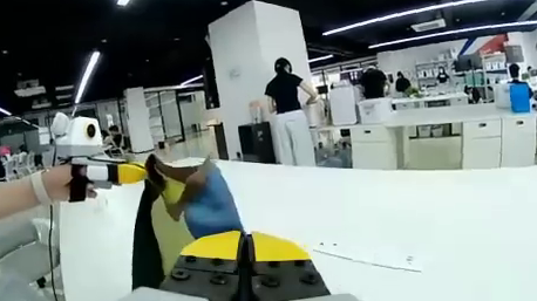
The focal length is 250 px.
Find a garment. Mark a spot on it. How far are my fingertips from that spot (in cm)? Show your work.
Where the fingertips would meet: at (262, 217), depth ≈ 12.8 cm
Garment: at (281, 88), depth ≈ 255.9 cm
Forward = object depth − fingertip depth = 255.9 − 12.8 = 243.1 cm
Right of the fingertips ≈ 41.3 cm
Down from the fingertips ≈ -34.9 cm
Straight-line distance = √(forward² + right² + down²) = √(243.1² + 41.3² + (-34.9)²) = 249.0 cm
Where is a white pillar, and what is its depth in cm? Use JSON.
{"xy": [258, 33], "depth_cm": 299.4}
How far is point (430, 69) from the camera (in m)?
4.59
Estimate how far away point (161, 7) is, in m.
3.12
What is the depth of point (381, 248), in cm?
43.8
